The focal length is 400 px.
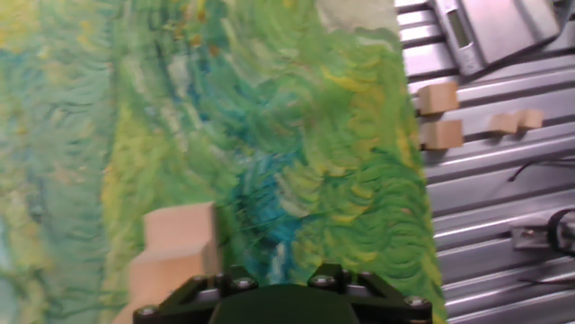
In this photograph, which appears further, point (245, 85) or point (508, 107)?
point (508, 107)

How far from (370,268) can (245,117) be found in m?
0.222

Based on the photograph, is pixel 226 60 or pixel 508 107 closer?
pixel 226 60

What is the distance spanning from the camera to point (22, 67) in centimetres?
42.8

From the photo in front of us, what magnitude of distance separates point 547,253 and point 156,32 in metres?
0.518

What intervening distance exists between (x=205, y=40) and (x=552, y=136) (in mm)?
424

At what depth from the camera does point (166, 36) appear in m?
0.443

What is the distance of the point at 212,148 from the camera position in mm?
446

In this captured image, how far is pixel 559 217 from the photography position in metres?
0.450

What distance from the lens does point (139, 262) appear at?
1.063ft

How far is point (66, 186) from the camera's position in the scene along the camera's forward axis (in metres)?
0.431

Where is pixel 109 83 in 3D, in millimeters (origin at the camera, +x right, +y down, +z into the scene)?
(-193, -80, 437)

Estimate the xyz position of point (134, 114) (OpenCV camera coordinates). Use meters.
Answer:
(-0.168, -0.047, 0.439)

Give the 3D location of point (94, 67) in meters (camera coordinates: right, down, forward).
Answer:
(-0.208, -0.096, 0.435)

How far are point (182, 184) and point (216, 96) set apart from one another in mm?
104

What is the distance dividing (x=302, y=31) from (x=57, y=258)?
35.9 cm

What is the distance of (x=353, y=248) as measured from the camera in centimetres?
46.2

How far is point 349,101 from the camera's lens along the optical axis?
0.462m

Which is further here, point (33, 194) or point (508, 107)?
point (508, 107)

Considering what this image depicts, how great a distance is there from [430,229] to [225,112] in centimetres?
27.1

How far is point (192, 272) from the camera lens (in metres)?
0.328
